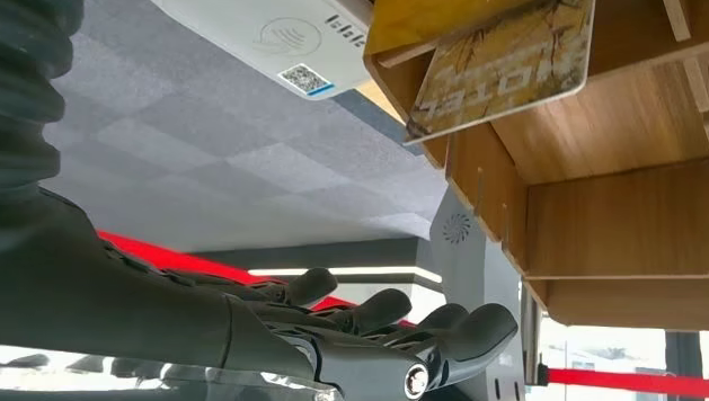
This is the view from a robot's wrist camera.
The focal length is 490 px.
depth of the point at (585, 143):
22.2 cm.
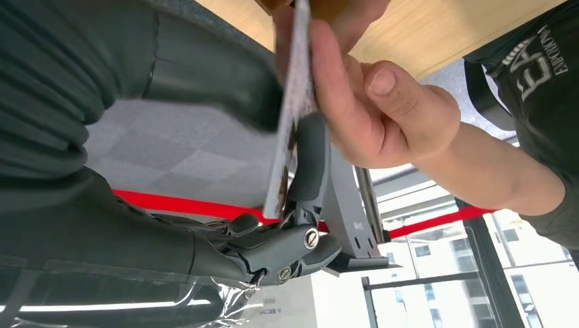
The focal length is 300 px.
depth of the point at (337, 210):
119.9 cm.
